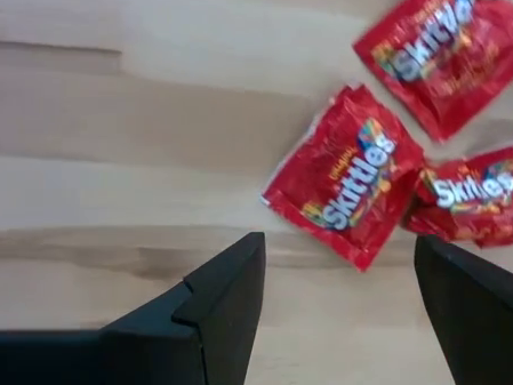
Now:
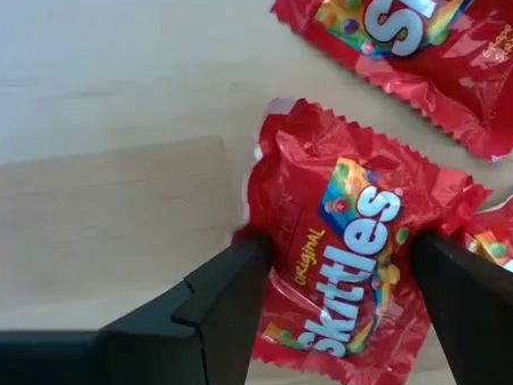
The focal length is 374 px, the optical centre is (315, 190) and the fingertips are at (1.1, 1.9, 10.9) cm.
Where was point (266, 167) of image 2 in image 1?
[333, 111]
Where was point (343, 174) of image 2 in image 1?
[371, 124]
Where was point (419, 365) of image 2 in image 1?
[385, 257]
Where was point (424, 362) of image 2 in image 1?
[388, 259]
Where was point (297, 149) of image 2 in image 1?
[352, 106]
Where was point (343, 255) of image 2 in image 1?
[362, 163]
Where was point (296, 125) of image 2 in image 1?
[353, 95]
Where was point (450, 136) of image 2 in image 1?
[422, 125]
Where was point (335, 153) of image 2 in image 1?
[369, 114]
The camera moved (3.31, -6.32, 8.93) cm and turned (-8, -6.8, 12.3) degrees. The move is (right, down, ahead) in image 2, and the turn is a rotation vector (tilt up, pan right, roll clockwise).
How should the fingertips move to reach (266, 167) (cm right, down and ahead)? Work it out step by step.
Match in image 1: (333, 111)
Lens distortion: small
Corrected for the turn = (333, 111) rotated by (8, 6.8, -12.3) degrees = (355, 47)
Parallax in y = 47 - 167 = -120 px
Pixels from centre = 47 - 190 = -143 px
Depth = (focal length · move down - pixels from centre · move ahead) / parallax = (374 · (-6.32) - (-143) · 8.93) / (-120) = (-2363.68 - (-1276.99)) / (-120) = -1086.69 / (-120) = 9.1 cm
Right of the camera = (x - centre x) · depth / focal length = (266 - 315) · 9.1 / 374 = -1.2 cm
Down from the camera = (y - centre y) · depth / focal length = (167 - 190) · 9.1 / 374 = -0.6 cm
Offset = (right, down, depth) - fingertips = (-1.2, -0.6, 9.1) - (1.1, 1.9, 10.9) = (-2.3, -2.5, -1.8) cm
If I closed now, would that point be between the fingertips? no
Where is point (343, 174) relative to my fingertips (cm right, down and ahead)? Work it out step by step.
Match in image 1: (371, 124)
Lens distortion: small
Corrected for the turn = (371, 124) rotated by (8, 6.8, -12.3) degrees = (398, 50)
Parallax in y = 50 - 174 = -124 px
Pixels from centre = 50 - 190 = -140 px
Depth = (focal length · move down - pixels from centre · move ahead) / parallax = (374 · (-6.32) - (-140) · 8.93) / (-124) = (-2363.68 - (-1250.2)) / (-124) = -1113.48 / (-124) = 9.0 cm
Right of the camera = (x - centre x) · depth / focal length = (343 - 315) · 9.0 / 374 = 0.7 cm
Down from the camera = (y - centre y) · depth / focal length = (174 - 190) · 9.0 / 374 = -0.4 cm
Offset = (right, down, depth) - fingertips = (0.7, -0.4, 9.0) - (1.1, 1.9, 10.9) = (-0.4, -2.3, -1.9) cm
If I closed now, would that point be between the fingertips? no
